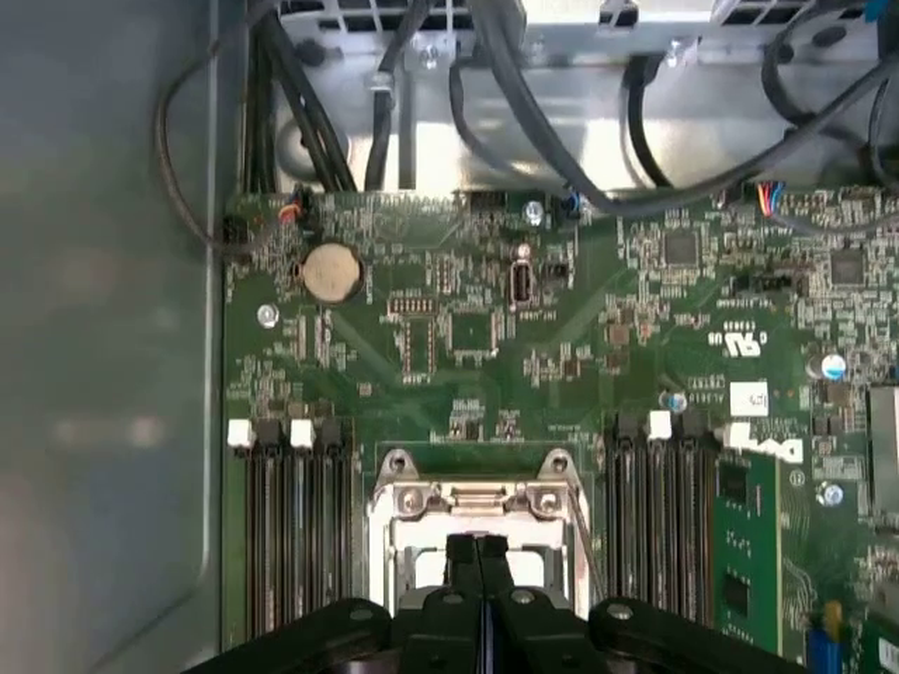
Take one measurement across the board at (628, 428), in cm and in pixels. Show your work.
True size ≈ 21.7 cm
Edges: (225, 428), (868, 428)
Size in pixels = 868 - 225 = 643 px
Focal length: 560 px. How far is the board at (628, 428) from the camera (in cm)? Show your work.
Depth = focal length · true size / size in pixels = 560 · 21.7 / 643 = 18.9 cm
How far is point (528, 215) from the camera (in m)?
0.196
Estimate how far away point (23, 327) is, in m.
0.109
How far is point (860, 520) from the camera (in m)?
0.189
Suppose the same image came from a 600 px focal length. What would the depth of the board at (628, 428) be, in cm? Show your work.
Depth = focal length · true size / size in pixels = 600 · 21.7 / 643 = 20.2 cm
